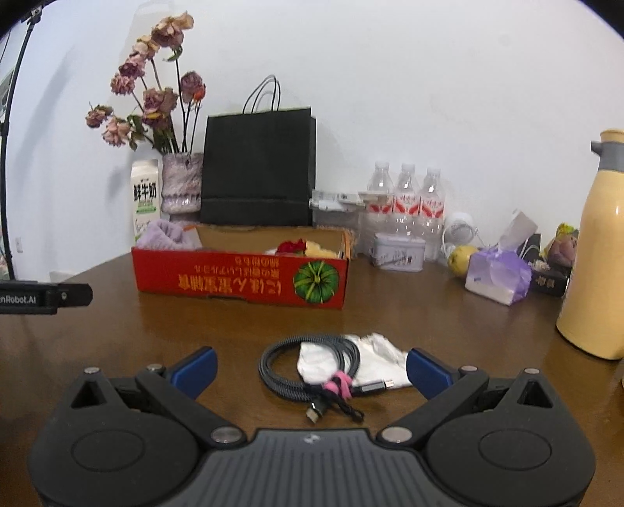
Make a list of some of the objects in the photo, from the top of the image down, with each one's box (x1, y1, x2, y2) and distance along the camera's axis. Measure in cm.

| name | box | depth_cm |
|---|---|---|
| black paper bag | [200, 108, 316, 226] | 57.6 |
| flower vase | [161, 153, 203, 223] | 60.4 |
| white milk carton | [131, 159, 161, 241] | 58.7 |
| clear plastic bottle | [362, 161, 394, 255] | 62.6 |
| clear plastic bottle | [388, 163, 420, 236] | 61.3 |
| clear plastic bottle | [415, 168, 445, 262] | 61.8 |
| purple cloth | [136, 219, 198, 250] | 37.8 |
| red cardboard box | [132, 225, 351, 309] | 37.1 |
| black paper bag | [516, 233, 541, 264] | 56.1 |
| yellow fruit | [447, 245, 478, 278] | 51.0 |
| purple cloth | [468, 247, 532, 303] | 42.6 |
| white crumpled tissue | [297, 333, 411, 388] | 24.6 |
| coiled black cable | [258, 335, 360, 402] | 21.3 |

